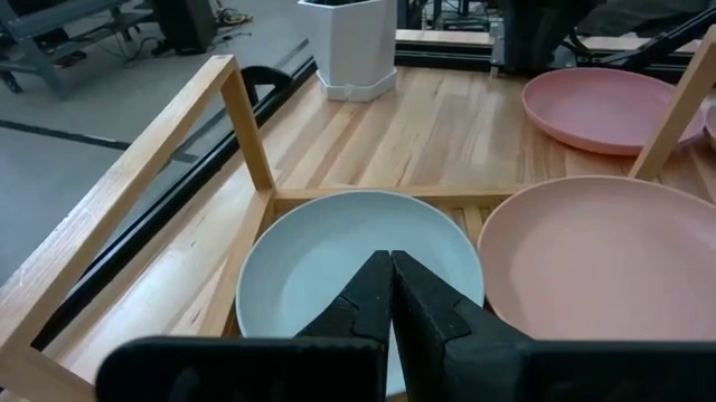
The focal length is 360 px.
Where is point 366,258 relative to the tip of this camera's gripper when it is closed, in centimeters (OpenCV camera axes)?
(-0.5, 3.2, 22.8)

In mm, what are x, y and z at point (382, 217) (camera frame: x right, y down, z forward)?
(22, 13, 364)

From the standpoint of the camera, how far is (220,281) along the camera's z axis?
0.314 meters

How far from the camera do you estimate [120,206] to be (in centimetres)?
17.3

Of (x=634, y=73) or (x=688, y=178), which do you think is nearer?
(x=688, y=178)

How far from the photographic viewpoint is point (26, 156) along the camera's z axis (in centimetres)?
217.2

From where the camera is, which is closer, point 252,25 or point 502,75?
point 502,75

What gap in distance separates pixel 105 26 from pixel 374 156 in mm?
3950

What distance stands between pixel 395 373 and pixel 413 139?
31.9cm

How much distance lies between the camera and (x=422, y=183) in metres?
0.419

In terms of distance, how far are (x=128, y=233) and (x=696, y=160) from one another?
0.630m

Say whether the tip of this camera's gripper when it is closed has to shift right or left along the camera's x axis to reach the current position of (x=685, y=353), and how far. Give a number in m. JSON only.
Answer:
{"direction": "right", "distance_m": 0.021}

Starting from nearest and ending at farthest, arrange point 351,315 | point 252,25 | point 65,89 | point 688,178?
1. point 351,315
2. point 688,178
3. point 65,89
4. point 252,25

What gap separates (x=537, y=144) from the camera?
45.5 centimetres

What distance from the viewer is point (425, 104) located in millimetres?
550

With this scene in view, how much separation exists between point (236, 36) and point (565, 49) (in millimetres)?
3510

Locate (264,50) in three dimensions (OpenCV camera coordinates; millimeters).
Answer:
(-831, -1329, 3126)

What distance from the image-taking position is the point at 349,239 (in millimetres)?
355

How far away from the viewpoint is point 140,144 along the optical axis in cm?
20.2

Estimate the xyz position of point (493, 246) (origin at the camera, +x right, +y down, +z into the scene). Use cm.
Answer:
(11.9, 3.8, 32.4)

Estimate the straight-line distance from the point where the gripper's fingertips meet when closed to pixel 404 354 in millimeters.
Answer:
30

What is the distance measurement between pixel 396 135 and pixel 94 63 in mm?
3875

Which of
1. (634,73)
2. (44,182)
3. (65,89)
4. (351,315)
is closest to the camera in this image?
(351,315)

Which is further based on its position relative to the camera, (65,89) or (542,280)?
(65,89)

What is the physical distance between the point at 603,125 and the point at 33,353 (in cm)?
57.9

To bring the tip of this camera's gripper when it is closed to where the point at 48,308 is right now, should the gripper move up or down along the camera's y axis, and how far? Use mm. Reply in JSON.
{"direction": "down", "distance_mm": 22}

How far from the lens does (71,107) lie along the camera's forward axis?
261.2cm
